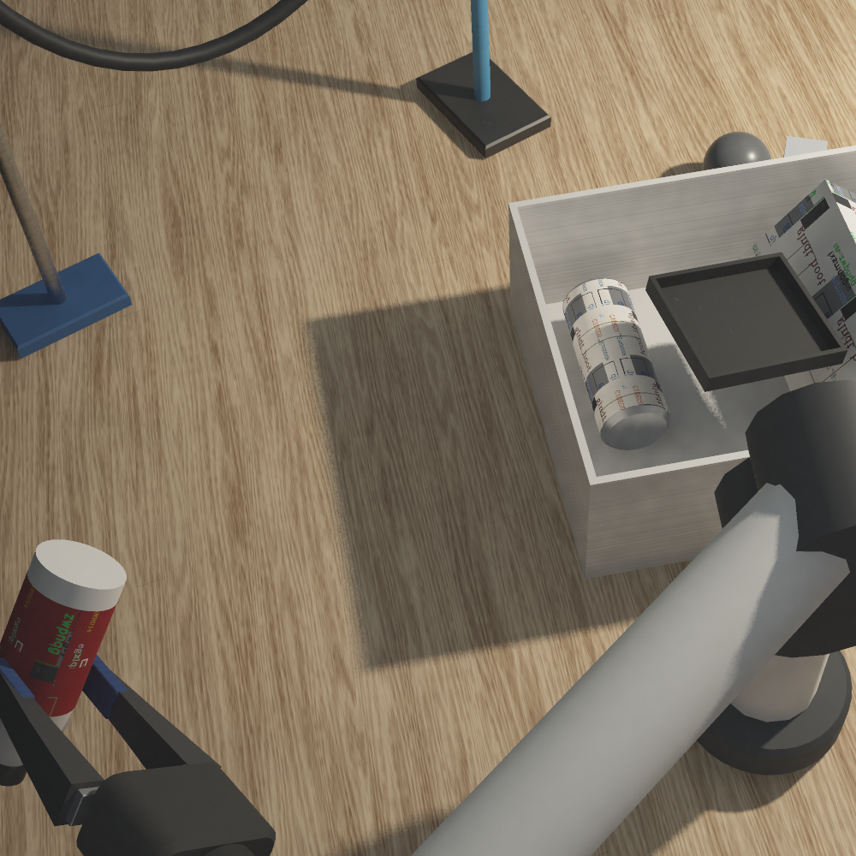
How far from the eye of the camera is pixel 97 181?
133.3 centimetres

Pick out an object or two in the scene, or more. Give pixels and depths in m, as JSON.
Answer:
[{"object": "tray", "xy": [745, 321], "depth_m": 1.079}, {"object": "can", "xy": [615, 365], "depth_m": 1.108}]

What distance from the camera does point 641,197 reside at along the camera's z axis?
1135mm

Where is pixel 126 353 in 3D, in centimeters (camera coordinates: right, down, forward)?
(-24.4, -6.1, 121.4)

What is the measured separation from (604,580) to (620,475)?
120 mm

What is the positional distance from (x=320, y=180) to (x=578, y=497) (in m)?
0.44

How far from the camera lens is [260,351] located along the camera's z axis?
3.960ft

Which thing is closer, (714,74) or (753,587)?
(753,587)

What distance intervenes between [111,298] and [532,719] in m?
0.50

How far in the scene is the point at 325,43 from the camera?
1.43 meters

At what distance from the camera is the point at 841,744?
983 mm

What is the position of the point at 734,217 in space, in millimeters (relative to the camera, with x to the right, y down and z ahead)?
(240, -164, 1171)

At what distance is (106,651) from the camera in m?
1.05

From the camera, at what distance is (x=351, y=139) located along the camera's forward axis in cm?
134.6

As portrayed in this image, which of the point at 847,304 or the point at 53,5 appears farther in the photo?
the point at 53,5

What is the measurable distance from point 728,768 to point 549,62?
2.309ft

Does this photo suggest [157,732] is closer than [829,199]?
Yes

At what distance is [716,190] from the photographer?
3.750 feet
